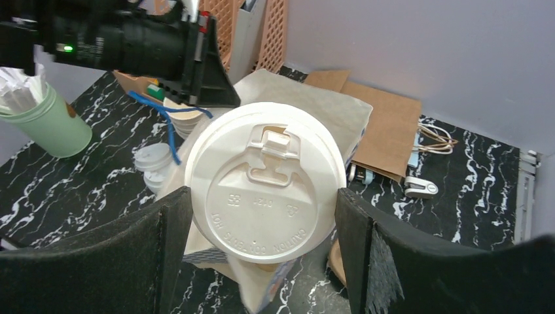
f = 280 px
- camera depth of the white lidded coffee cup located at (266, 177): 14 centimeters
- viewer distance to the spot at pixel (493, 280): 5 centimeters
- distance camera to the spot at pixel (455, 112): 72 centimeters
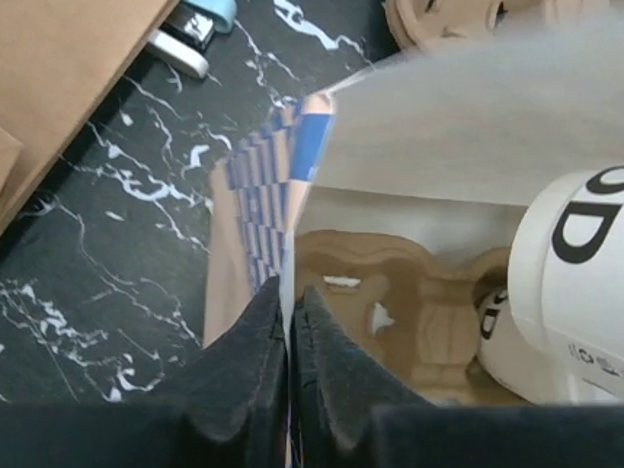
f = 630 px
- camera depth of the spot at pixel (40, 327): 37 centimeters
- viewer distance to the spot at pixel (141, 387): 38 centimeters
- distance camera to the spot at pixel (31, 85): 33 centimeters
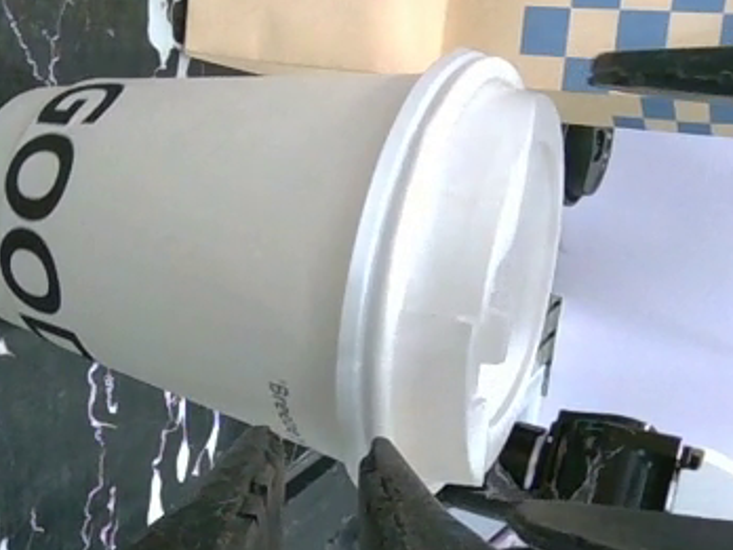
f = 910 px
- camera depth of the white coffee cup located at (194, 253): 16 centimeters
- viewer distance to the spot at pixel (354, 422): 15 centimeters
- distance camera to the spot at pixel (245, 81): 18 centimeters
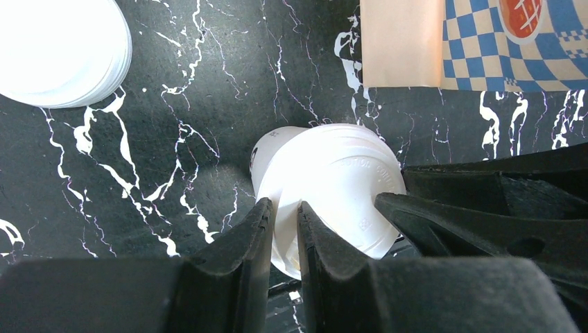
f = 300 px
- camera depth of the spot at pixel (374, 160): 15 centimeters
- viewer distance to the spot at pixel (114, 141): 22 centimeters
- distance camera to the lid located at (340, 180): 15 centimeters
